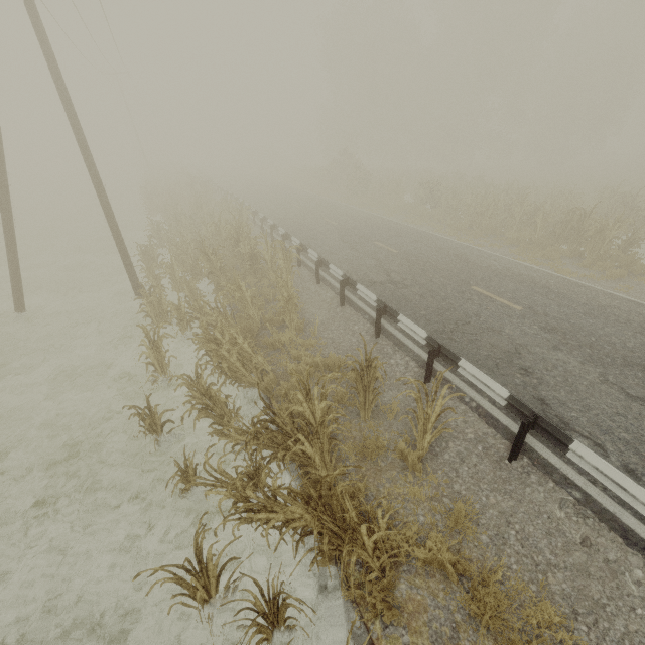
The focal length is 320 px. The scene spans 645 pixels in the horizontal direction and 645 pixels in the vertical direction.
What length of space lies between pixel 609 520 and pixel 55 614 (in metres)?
7.50

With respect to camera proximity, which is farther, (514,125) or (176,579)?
(514,125)

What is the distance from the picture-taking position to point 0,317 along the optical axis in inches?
459

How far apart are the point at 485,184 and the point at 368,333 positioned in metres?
19.7

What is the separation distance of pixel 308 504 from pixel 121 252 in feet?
36.0

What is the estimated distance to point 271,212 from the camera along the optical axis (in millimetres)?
22156

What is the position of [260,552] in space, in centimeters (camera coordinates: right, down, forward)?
(-94, 349, 489)

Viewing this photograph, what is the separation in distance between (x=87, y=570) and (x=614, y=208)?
2385 cm

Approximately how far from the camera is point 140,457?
6457 millimetres

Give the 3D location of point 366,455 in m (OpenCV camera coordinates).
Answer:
(0.72, 2.18, 5.32)

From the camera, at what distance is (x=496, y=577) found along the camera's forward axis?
3.61 m

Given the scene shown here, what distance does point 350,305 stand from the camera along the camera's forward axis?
10.0m

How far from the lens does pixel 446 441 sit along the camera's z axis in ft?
18.3

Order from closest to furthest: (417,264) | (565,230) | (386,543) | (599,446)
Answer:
1. (386,543)
2. (599,446)
3. (417,264)
4. (565,230)

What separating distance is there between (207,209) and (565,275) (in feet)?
55.7

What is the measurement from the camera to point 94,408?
7.69 meters

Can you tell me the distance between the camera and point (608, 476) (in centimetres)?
406

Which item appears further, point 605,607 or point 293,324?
point 293,324

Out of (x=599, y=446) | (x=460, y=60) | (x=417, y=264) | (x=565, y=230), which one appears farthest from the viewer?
(x=460, y=60)

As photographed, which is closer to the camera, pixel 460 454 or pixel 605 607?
pixel 605 607
